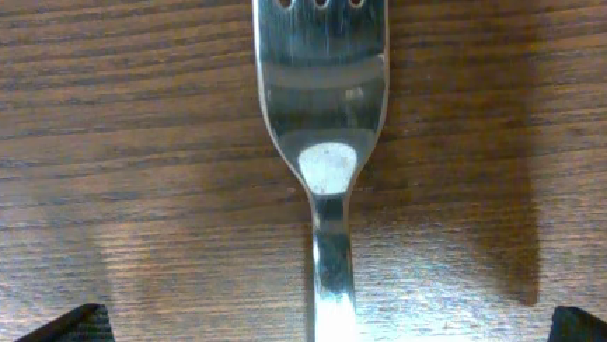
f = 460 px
Going straight from the surface at (x=323, y=318) to the surface at (x=470, y=117) covers 55 mm.
The surface at (x=471, y=136) has a depth from the camera of 94 mm.
In this image, the depth of the surface at (x=461, y=251) is roughly 100 mm.
